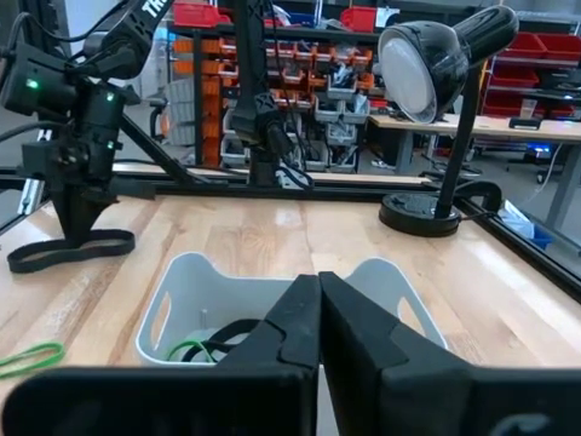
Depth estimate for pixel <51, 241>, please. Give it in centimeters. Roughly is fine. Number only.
48

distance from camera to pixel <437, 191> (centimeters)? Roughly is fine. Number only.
77

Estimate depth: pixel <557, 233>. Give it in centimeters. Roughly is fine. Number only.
268

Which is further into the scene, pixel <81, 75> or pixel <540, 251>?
pixel <540, 251>

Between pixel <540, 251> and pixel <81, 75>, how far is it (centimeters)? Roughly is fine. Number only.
64

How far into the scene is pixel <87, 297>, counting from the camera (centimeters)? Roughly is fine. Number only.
40

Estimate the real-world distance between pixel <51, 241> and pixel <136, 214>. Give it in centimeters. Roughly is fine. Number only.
14

